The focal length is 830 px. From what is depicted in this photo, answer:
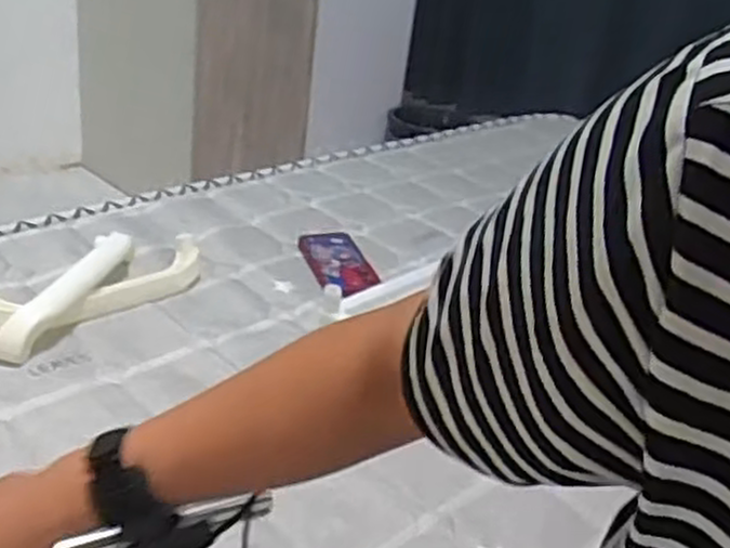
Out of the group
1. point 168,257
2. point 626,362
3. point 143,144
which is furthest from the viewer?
point 143,144

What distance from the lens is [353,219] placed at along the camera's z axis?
50.66 inches

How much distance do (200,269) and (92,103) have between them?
1082 mm

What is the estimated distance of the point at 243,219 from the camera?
1250mm

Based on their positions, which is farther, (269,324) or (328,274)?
(328,274)

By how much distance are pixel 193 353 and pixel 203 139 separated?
54.15 inches

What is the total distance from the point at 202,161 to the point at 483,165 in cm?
95.1

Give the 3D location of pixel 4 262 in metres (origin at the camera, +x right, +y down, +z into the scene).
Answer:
(-0.464, -0.015, 1.050)

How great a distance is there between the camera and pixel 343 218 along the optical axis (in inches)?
50.49

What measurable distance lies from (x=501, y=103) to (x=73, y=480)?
2.556 metres

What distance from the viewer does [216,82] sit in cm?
209.6

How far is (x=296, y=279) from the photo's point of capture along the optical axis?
1.099m

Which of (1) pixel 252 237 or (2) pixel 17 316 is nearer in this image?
(2) pixel 17 316

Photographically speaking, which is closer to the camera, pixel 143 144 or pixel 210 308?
pixel 210 308

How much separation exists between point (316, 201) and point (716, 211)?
1.094 m

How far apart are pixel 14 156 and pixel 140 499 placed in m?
2.002

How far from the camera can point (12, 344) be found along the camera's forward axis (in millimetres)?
852

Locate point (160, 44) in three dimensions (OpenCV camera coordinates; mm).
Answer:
(-485, -542, 1950)

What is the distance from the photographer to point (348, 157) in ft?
5.042

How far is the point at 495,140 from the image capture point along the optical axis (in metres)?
1.750

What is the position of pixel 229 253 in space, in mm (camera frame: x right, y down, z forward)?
(-188, -28, 1146)

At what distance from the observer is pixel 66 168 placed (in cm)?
240.4

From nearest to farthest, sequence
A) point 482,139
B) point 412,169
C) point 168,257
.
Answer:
point 168,257
point 412,169
point 482,139
